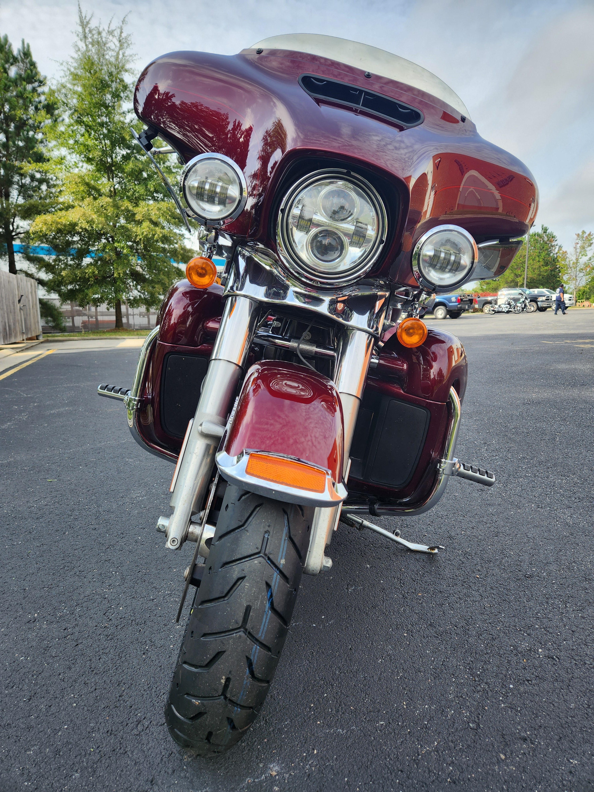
The front fairing at (334, 138) sits 40.4 inches from the camera.
Seen from the camera, of the chrome fork tube at (211, 413) and the spot at (362, 479) the further one is the spot at (362, 479).
In this image, the spot at (588, 636) is behind the spot at (390, 227) by roughly 8.8 inches.
From where the picture was taken, the spot at (517, 606) is about 56.1 inches away.
